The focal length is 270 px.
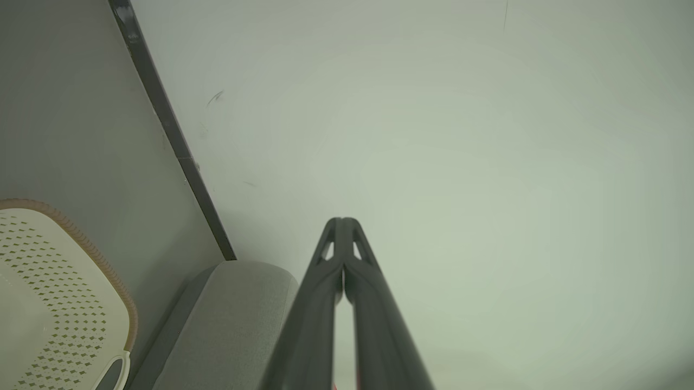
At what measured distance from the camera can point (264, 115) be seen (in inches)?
27.95

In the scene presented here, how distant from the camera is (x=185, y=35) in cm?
61.2

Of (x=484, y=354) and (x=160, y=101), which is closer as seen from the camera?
(x=160, y=101)

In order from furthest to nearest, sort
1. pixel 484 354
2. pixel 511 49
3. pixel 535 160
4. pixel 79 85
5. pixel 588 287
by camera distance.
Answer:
1. pixel 484 354
2. pixel 588 287
3. pixel 535 160
4. pixel 511 49
5. pixel 79 85

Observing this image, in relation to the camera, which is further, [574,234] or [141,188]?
[574,234]

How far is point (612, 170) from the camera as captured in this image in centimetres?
71.8

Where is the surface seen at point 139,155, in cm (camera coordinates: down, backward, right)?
(-13.2, -66.0, -53.2)

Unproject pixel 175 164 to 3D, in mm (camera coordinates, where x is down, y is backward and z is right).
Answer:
(-127, -795, -523)

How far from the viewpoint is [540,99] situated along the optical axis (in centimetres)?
68.1

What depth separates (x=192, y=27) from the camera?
605 mm

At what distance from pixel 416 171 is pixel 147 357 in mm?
874

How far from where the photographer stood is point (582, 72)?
64.5 centimetres

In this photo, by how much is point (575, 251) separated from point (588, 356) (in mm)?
753

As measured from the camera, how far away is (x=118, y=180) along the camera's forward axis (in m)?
0.599

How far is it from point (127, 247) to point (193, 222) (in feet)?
0.874

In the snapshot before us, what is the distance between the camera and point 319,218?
872 millimetres

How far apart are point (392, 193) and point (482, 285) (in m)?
0.537

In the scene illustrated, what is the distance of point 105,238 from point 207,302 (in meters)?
0.309

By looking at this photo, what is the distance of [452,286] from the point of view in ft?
3.298

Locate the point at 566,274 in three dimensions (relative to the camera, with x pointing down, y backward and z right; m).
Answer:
(0.255, -0.961, 0.820)

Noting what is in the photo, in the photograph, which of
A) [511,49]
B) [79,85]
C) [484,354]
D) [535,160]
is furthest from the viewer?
[484,354]

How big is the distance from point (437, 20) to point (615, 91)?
1.566 feet

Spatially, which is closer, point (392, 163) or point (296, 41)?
point (296, 41)
